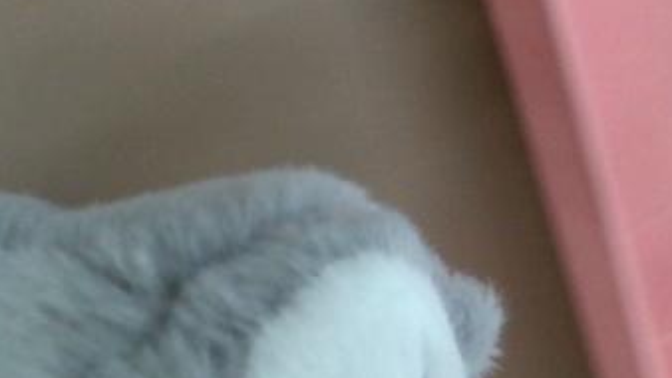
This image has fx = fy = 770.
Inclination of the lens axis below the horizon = 73 deg
